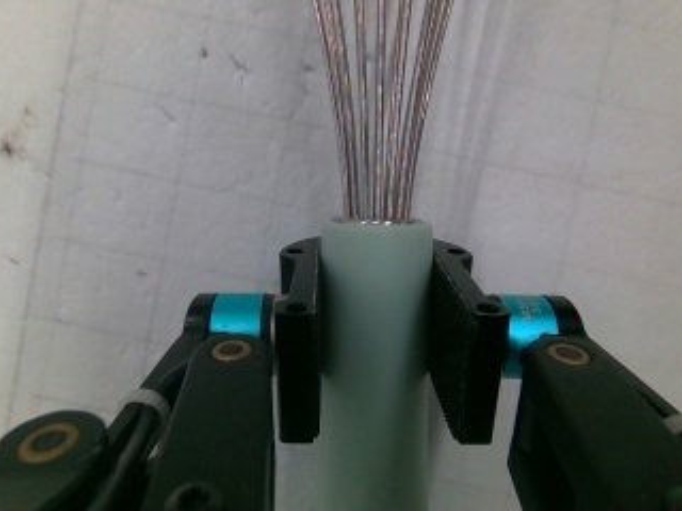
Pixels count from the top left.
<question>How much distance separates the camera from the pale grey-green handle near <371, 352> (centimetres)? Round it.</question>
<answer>8 cm</answer>
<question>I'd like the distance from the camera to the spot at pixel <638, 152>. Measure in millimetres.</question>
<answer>114 mm</answer>
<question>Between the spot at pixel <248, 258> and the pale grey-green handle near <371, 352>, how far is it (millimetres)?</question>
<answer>46 mm</answer>
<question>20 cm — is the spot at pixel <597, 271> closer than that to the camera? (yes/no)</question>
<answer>yes</answer>
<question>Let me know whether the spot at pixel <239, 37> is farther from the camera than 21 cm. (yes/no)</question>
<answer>no</answer>
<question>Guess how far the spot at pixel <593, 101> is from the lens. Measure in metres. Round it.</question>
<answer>0.11 m</answer>
